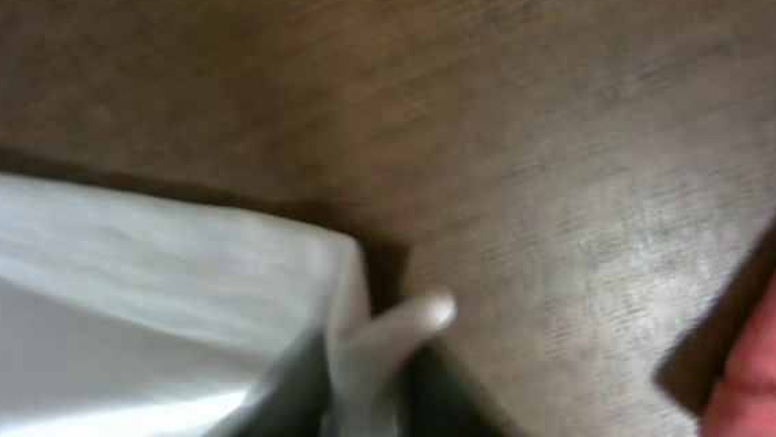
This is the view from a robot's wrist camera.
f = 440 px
The gap between the jaw tips and the red garment at 756,409 is about 8 centimetres.
